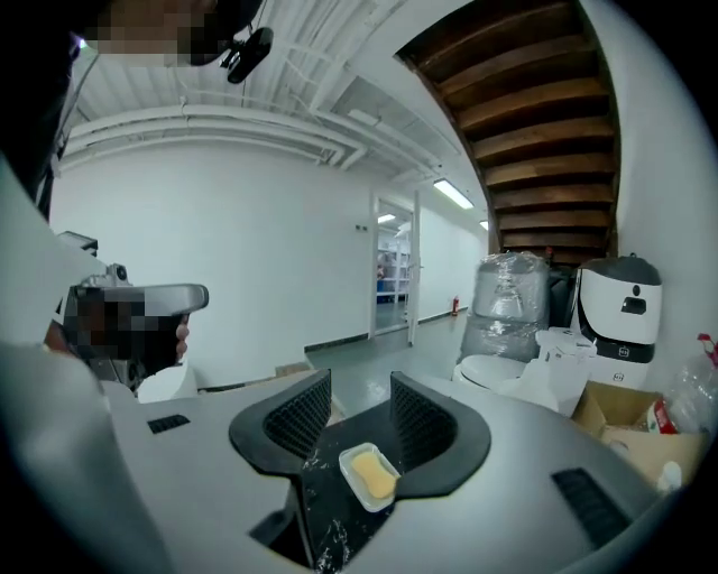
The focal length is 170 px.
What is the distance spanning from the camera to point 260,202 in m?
1.42

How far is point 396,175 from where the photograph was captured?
7.063 ft

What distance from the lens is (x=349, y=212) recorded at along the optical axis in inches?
77.21

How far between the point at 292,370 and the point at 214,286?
1.16 m

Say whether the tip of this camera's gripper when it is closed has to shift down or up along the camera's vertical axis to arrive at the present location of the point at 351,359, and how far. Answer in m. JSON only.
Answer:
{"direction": "down", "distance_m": 0.708}

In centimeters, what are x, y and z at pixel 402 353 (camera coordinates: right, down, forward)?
(49.8, 74.9, 190.2)

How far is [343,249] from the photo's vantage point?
1.98 meters

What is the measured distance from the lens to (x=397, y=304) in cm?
492.0

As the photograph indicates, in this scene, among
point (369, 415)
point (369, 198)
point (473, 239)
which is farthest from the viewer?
point (473, 239)

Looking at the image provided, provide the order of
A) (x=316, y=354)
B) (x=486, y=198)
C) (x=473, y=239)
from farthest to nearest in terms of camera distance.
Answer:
(x=473, y=239), (x=316, y=354), (x=486, y=198)

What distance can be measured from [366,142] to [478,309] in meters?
1.92

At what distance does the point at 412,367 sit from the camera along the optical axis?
1.62m

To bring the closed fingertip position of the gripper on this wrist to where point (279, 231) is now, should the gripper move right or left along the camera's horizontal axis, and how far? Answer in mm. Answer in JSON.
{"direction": "left", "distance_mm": 795}

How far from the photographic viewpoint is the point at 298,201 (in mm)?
1618

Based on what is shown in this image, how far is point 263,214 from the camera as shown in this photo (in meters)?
1.45

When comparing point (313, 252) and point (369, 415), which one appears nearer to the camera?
point (369, 415)

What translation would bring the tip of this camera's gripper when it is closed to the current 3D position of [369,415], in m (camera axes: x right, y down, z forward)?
(0.033, 0.284, 0.289)

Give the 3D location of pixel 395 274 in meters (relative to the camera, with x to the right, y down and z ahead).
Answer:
(1.106, -0.504, 5.196)

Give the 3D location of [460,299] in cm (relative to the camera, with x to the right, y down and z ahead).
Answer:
(242.7, 23.2, 374.6)

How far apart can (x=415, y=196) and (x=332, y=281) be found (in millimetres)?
1467

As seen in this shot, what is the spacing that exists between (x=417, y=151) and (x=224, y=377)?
321.3cm

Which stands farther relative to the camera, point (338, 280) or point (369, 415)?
point (338, 280)

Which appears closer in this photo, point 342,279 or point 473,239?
point 342,279

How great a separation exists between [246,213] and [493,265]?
2071mm

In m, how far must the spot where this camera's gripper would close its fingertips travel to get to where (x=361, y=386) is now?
1.46

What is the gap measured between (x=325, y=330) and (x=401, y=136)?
2227mm

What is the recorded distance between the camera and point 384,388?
1.32 m
